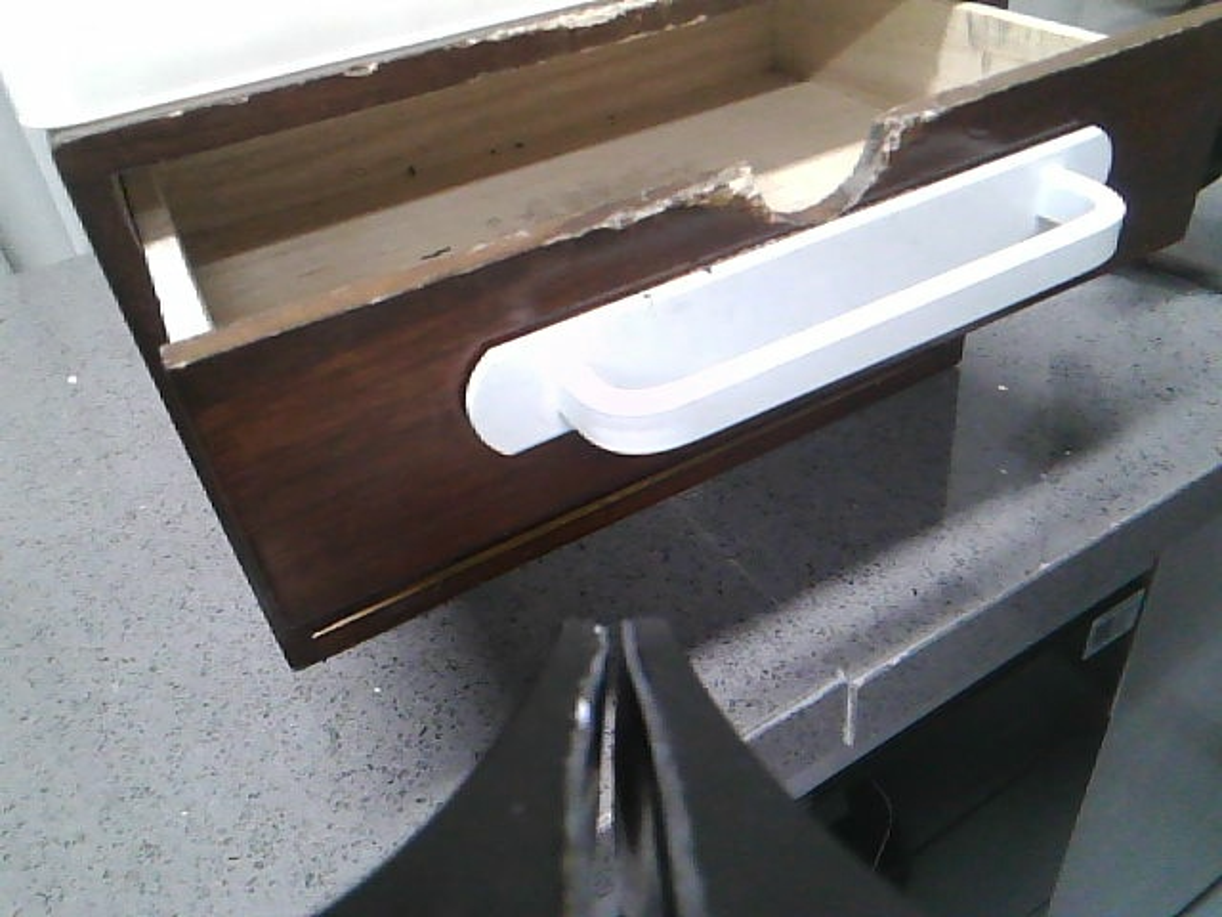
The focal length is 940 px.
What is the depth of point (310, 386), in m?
0.201
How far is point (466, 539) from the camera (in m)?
0.245
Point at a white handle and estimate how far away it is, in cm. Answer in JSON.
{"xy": [621, 400], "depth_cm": 21.3}
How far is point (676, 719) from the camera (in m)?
0.088
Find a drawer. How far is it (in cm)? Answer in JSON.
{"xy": [333, 243], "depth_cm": 38.5}
